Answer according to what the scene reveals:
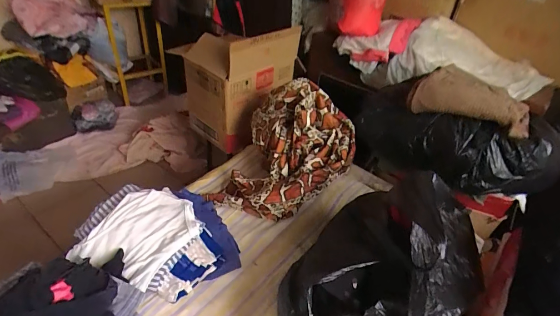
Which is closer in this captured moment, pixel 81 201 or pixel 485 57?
pixel 485 57

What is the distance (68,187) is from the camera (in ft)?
5.202

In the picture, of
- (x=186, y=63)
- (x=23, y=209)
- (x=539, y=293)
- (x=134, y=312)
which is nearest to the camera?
(x=539, y=293)

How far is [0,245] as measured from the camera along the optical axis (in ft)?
4.317

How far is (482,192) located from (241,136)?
0.730m

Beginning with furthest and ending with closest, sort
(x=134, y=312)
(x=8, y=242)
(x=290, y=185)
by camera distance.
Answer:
1. (x=8, y=242)
2. (x=290, y=185)
3. (x=134, y=312)

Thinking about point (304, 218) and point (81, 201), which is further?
point (81, 201)

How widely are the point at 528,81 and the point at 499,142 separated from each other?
0.478 metres

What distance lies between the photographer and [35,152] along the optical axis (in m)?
1.596

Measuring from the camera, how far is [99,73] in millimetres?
1811

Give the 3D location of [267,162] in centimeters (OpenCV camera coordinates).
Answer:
(-4.1, 1.5, 108.1)

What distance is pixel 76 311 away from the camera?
574 millimetres

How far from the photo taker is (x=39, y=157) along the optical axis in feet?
5.210

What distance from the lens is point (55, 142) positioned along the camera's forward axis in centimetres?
168.8

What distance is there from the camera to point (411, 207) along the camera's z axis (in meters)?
0.601

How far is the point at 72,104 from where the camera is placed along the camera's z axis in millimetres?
1818

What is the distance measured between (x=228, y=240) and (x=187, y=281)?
5.68 inches

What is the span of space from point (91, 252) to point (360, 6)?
1.309 meters

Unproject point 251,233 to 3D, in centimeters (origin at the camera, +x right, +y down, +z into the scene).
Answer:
(-7.8, 21.0, 92.6)

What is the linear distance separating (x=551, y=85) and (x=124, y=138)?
192.7 cm

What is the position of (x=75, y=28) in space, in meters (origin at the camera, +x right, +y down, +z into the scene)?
(-0.968, -0.611, 1.572)

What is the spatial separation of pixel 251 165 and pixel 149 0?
42.88 inches

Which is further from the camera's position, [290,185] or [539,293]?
[290,185]
